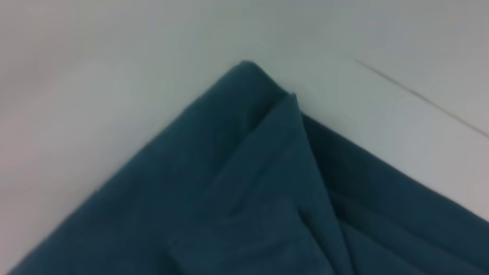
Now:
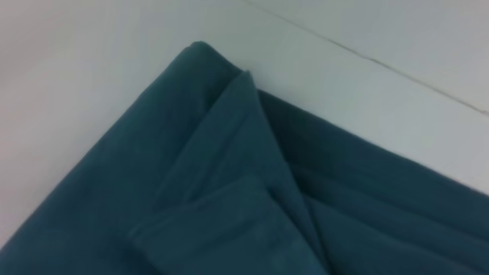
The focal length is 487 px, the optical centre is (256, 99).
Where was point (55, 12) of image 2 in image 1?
[108, 19]
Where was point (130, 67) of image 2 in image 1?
[177, 79]
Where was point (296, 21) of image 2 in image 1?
[342, 47]
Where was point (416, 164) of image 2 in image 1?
[457, 203]
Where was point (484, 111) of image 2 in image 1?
out of view
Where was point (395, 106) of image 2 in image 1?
[438, 143]
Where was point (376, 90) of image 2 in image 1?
[420, 124]
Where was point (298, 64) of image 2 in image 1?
[342, 91]
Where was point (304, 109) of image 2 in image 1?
[345, 136]
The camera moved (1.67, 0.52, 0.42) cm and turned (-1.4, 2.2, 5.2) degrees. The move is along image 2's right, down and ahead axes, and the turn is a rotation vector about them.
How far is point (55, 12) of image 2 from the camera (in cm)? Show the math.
In image 1: (108, 19)
Lens distortion: small
With the camera's turn undone = (108, 19) rotated by (1.4, -2.2, -5.2) degrees = (79, 20)
Shift in x = 79 - 55 = 24 px
Pixels from centre = 79 - 256 = -177 px
Depth = (focal length * move right - pixels from centre * move ahead) / shift = (487 * 1.67 - (-177) * 0.42) / 24 = (813.29 - (-74.34)) / 24 = 887.63 / 24 = 37.0 cm
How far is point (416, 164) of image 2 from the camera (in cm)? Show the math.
In image 1: (457, 203)
Lens distortion: small
With the camera's turn undone = (457, 203) rotated by (1.4, -2.2, -5.2) degrees = (442, 172)
Shift in x = 442 - 416 = 26 px
Pixels from centre = 442 - 256 = 186 px
Depth = (focal length * move right - pixels from centre * move ahead) / shift = (487 * 1.67 - 186 * 0.42) / 26 = (813.29 - 78.12) / 26 = 735.17 / 26 = 28.3 cm
